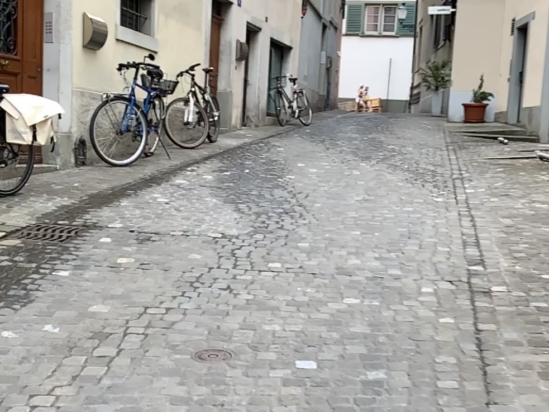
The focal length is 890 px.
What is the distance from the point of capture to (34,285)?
480 cm

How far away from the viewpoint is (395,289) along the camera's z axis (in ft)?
16.1

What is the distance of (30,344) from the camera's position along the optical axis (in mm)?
3925

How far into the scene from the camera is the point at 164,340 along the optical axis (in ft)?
13.1

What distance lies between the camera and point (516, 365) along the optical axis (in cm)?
377

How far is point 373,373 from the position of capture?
11.9 feet

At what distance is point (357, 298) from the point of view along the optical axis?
4.72 m

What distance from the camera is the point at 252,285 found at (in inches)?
194

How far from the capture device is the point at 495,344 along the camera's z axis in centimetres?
403
